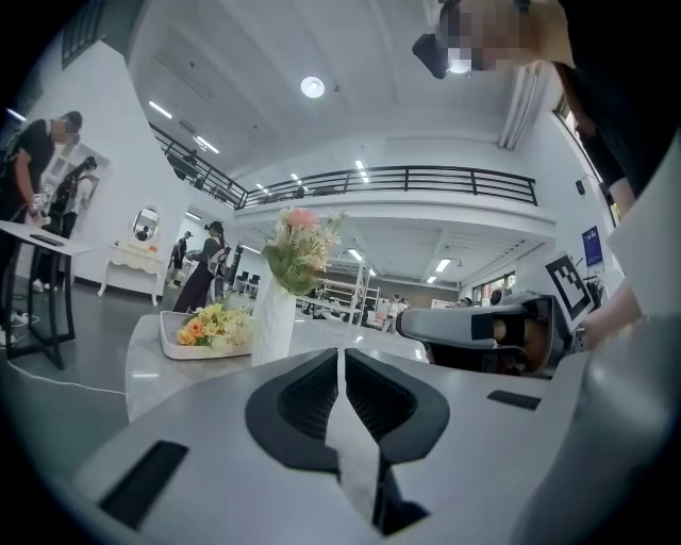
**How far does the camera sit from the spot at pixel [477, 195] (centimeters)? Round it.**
207

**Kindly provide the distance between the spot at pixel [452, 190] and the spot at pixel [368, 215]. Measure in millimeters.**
1591

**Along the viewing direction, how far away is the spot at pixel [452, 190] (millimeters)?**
2299

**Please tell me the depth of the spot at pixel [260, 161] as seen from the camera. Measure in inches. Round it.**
201

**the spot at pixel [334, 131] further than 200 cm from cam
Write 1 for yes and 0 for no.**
1

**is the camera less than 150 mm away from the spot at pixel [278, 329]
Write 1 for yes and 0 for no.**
0

